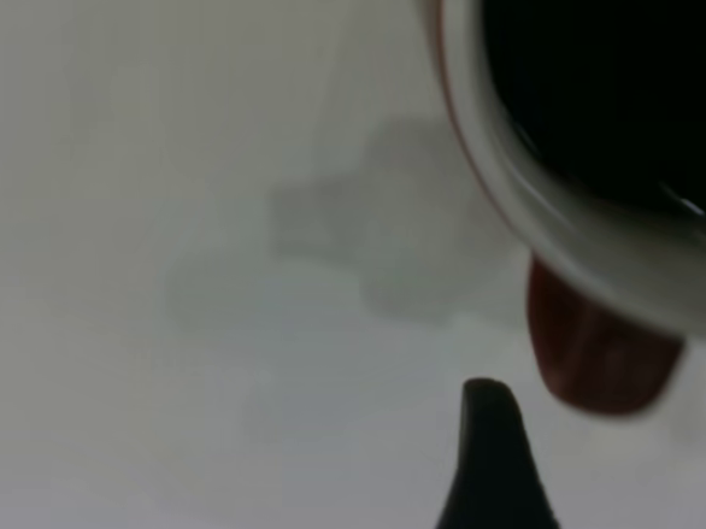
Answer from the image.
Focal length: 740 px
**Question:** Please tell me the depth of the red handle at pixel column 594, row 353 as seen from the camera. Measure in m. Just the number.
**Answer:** 0.215

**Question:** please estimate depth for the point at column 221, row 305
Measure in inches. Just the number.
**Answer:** 9.2

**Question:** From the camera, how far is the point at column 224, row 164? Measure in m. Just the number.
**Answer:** 0.211

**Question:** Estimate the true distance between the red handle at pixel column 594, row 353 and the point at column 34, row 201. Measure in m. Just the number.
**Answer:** 0.175

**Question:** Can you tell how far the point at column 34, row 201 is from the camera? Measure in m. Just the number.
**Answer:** 0.230

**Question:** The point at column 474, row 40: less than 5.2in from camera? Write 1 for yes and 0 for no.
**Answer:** 0

